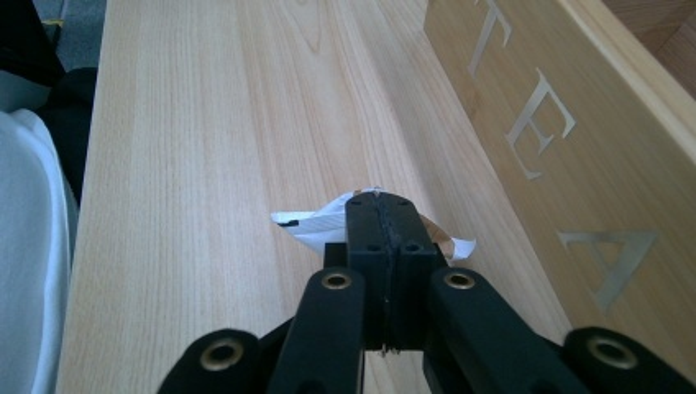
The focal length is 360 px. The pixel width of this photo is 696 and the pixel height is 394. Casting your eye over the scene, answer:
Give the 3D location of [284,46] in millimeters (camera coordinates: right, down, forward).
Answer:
(-37, -90, 213)

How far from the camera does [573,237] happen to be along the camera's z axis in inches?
4.91

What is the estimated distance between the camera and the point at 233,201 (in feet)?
0.532

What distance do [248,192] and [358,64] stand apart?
0.099 meters

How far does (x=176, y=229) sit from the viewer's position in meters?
0.156

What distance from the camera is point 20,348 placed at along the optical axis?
151 millimetres

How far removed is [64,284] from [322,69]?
170 mm

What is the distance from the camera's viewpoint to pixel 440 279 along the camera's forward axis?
0.232 ft

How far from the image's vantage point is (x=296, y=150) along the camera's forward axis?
17.6cm

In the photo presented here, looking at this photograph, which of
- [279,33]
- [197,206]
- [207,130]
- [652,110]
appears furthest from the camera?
[279,33]

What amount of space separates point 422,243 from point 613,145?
68 mm

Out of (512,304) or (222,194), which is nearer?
(512,304)

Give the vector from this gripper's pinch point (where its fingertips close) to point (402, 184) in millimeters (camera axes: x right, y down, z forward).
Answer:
(17, -12, 53)

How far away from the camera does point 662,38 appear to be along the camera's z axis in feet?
0.500

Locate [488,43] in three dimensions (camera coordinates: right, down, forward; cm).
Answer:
(6.1, -6.7, 15.5)

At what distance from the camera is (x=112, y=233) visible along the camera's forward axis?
15.5 centimetres

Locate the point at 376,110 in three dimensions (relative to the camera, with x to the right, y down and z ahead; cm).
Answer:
(1.5, -4.5, 18.7)

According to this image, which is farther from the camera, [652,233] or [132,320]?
[132,320]

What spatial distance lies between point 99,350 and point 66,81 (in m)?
0.258

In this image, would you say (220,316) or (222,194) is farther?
(222,194)

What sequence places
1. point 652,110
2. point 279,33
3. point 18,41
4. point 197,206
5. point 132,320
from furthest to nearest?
point 18,41, point 279,33, point 197,206, point 132,320, point 652,110

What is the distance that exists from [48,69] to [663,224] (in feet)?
1.369

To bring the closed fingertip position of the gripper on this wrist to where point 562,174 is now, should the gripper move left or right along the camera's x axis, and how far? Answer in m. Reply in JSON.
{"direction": "right", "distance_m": 0.067}

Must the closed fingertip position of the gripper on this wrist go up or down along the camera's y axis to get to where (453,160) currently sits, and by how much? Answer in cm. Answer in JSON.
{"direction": "up", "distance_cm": 2.4}

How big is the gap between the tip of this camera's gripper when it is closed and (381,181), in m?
0.056

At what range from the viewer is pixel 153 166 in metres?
0.172

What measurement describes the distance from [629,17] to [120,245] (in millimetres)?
228
